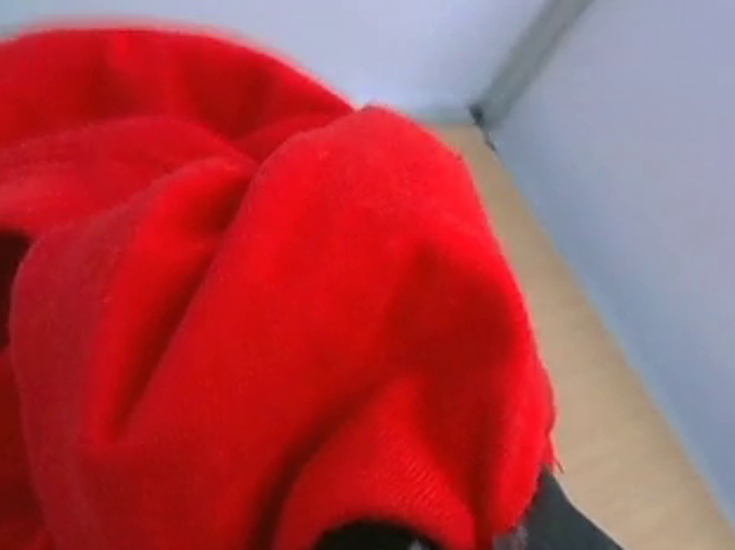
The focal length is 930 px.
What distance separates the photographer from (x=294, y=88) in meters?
0.210

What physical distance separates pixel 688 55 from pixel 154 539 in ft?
2.674

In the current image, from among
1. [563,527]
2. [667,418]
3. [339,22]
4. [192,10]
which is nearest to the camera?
[563,527]

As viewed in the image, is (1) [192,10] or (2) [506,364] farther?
(1) [192,10]

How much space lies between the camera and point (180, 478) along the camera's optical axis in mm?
113

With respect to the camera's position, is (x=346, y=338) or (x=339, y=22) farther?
(x=339, y=22)

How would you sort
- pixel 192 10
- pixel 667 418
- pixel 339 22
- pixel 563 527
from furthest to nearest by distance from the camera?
1. pixel 667 418
2. pixel 339 22
3. pixel 192 10
4. pixel 563 527

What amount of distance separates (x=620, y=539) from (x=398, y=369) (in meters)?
0.698

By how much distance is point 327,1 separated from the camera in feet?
2.473

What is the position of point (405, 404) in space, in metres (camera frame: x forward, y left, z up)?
(0.115, -0.005, -0.016)

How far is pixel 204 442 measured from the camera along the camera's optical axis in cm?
11.3

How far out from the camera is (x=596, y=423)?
0.818m

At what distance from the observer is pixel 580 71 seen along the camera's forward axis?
3.058 ft

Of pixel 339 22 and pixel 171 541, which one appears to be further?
pixel 339 22

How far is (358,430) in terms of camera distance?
4.43 inches

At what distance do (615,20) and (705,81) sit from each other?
11.9cm

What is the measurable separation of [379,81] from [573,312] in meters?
0.286

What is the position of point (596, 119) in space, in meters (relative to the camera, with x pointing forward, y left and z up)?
(0.923, -0.231, 0.157)

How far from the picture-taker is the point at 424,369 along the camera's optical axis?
0.118 meters

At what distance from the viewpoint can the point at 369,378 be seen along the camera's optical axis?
11.8 centimetres

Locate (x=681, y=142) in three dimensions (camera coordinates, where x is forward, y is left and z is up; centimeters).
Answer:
(84.6, -29.4, 12.4)

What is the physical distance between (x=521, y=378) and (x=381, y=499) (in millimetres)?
25

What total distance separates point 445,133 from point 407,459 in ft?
2.919
